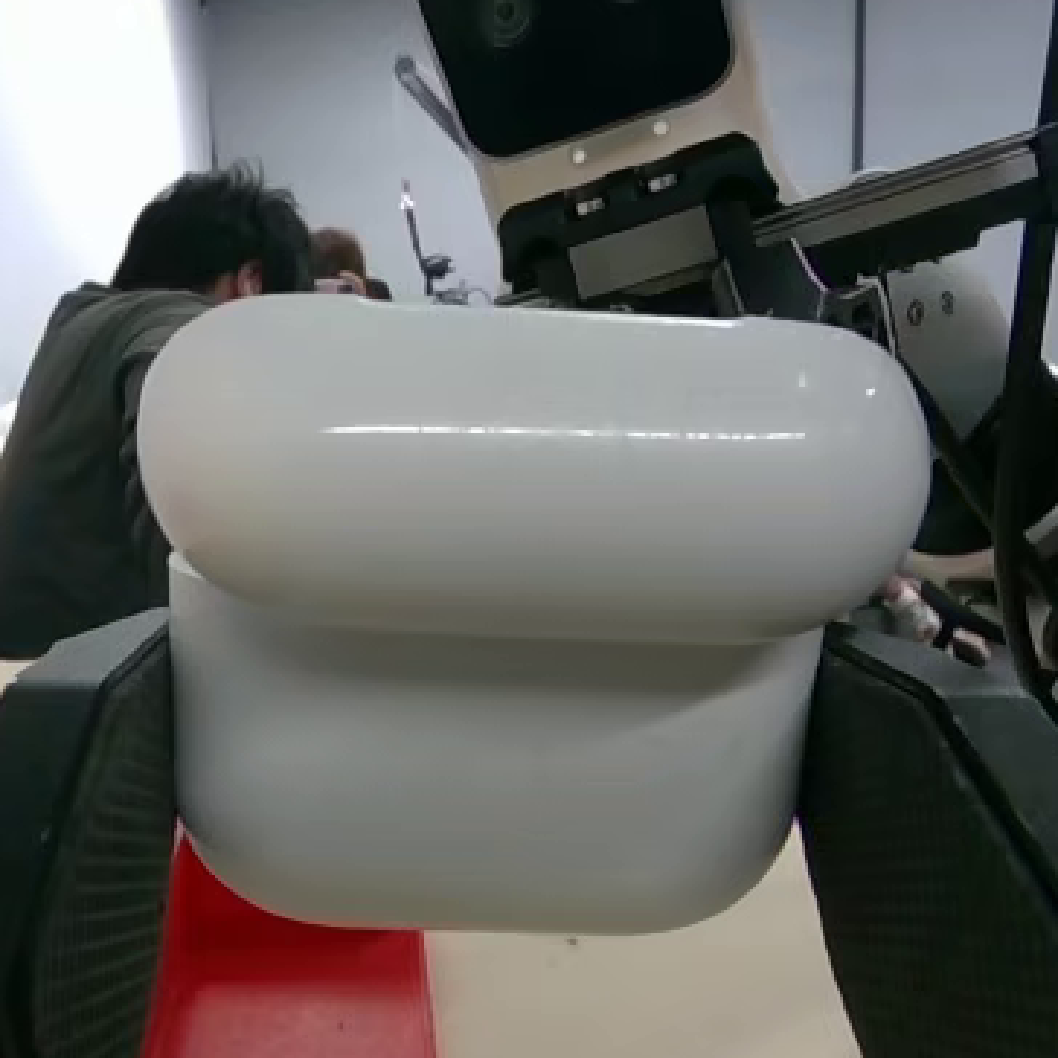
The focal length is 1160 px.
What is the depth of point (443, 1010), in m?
0.345
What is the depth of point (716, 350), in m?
0.081
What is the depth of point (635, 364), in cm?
7.9
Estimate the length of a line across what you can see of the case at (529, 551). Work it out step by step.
True span ≈ 4.9 cm
Endpoints: (513, 932), (540, 311)
Span in the image = √((540 − 513)² + (932 − 311)²) = 622 px
